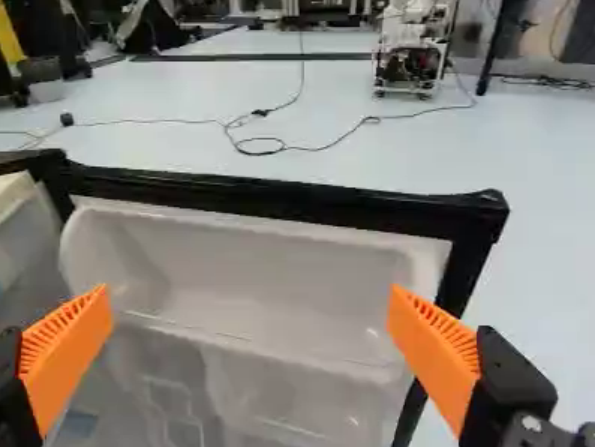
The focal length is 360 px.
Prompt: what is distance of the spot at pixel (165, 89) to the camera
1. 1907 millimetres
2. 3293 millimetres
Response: 2

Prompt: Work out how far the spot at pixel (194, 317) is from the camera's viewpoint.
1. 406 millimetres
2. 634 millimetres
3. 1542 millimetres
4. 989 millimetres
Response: 1

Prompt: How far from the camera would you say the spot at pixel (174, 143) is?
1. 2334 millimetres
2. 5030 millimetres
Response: 1

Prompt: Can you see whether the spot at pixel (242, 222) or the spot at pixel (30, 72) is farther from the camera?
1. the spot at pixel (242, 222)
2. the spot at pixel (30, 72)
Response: 2

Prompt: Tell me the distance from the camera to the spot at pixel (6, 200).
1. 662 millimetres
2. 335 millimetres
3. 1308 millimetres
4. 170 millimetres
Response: 2

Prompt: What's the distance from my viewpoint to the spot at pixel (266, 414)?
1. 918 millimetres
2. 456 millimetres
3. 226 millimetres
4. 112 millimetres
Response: 2

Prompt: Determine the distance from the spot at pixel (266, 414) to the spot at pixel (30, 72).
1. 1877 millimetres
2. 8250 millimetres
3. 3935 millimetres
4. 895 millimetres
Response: 3

